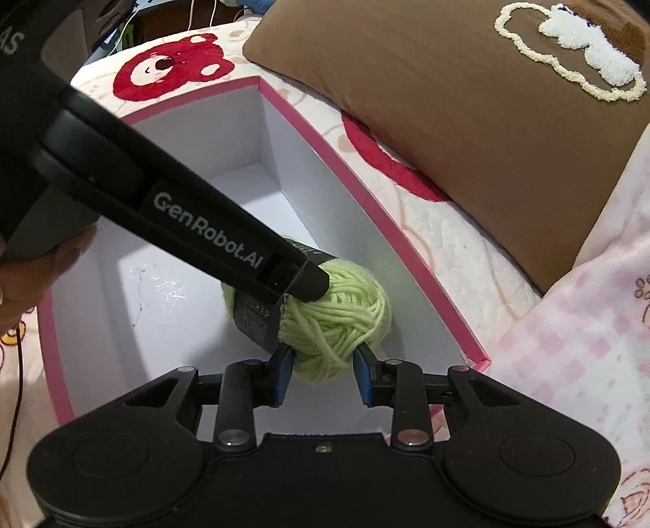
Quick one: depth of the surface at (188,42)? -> ~419 mm
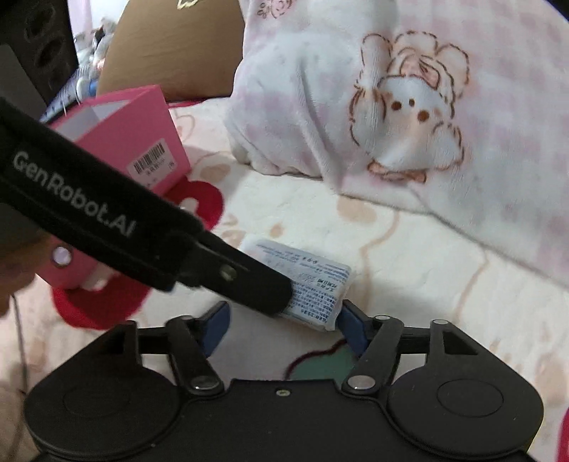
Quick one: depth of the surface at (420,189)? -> ~180 mm
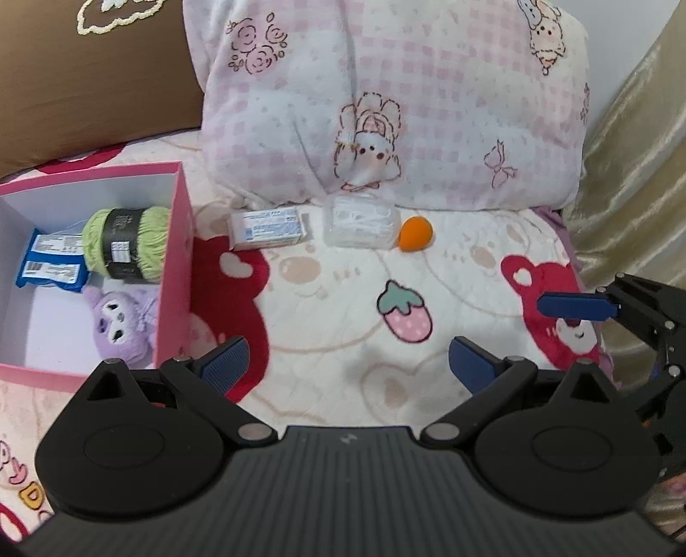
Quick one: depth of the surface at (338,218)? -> ~383 mm
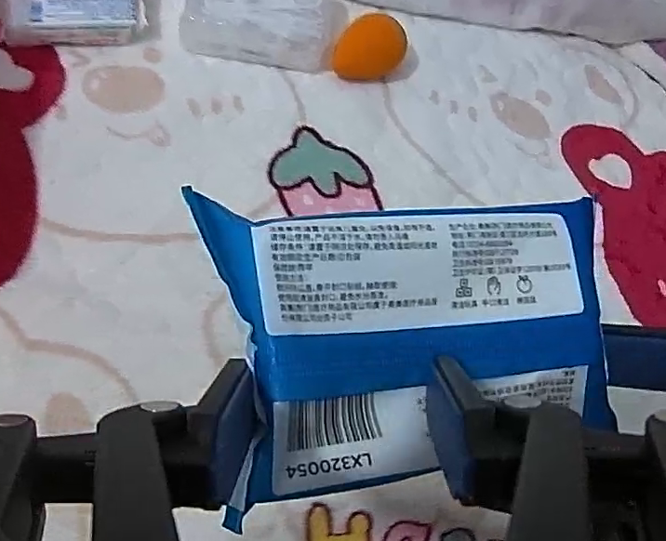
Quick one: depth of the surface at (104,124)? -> ~365 mm
